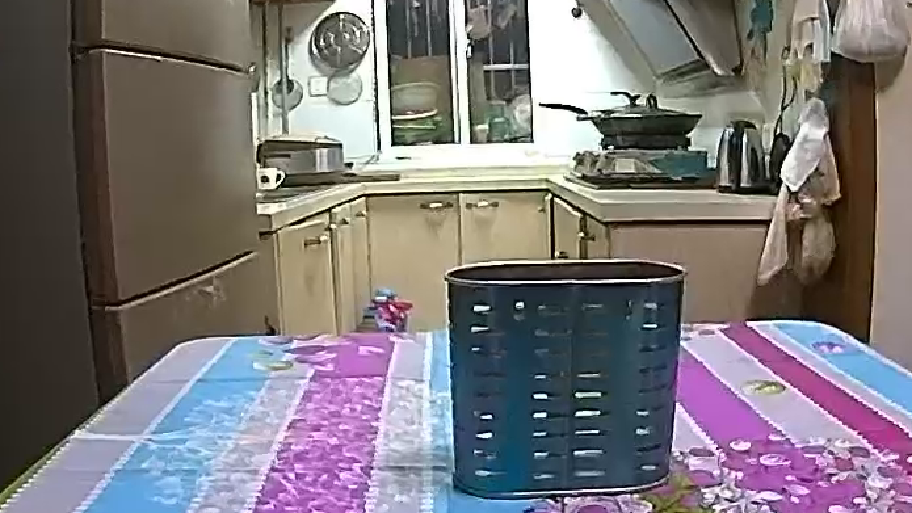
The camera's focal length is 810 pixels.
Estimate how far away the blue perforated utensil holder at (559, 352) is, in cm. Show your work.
True span ≈ 14.3 cm
Edges: (450, 381), (675, 375)
Span in pixels = √((675 - 450)² + (381 - 375)²) = 225 px
Depth = focal length × true span / span in pixels = 810 × 14.3 / 225 = 51.5 cm
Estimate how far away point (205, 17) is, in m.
1.283
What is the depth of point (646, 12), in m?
2.702
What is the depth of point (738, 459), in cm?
53.6
